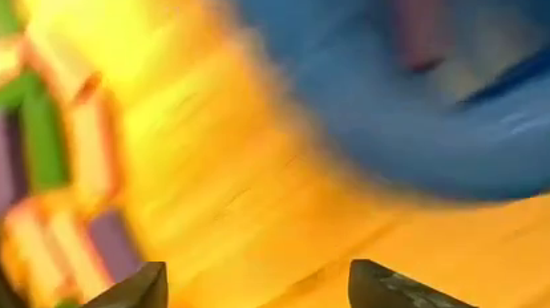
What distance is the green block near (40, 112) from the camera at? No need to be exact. 34 cm
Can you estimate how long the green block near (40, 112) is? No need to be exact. 8 cm
